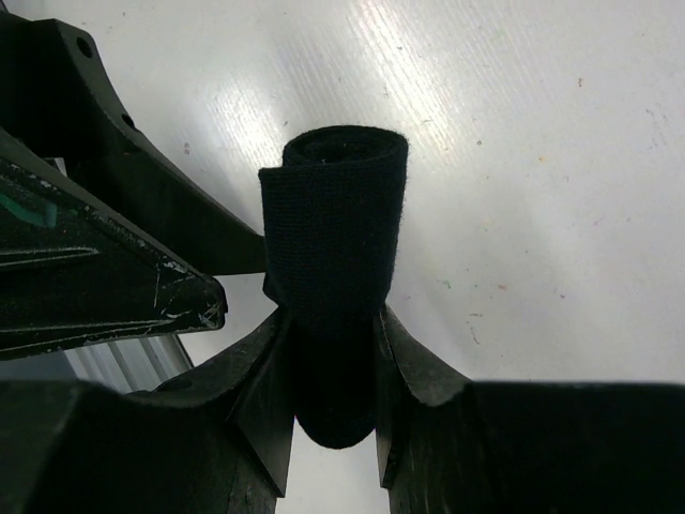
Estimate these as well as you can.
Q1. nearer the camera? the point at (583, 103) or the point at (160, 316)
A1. Between the point at (583, 103) and the point at (160, 316), the lens is nearest to the point at (160, 316).

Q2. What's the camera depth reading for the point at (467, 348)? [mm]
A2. Relative to the camera, the point at (467, 348) sits at a depth of 311 mm.

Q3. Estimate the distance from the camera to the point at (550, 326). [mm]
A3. Measured from the camera, the point at (550, 326) is 300 mm away.

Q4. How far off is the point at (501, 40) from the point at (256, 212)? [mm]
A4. The Euclidean distance from the point at (256, 212) to the point at (501, 40) measures 215 mm.

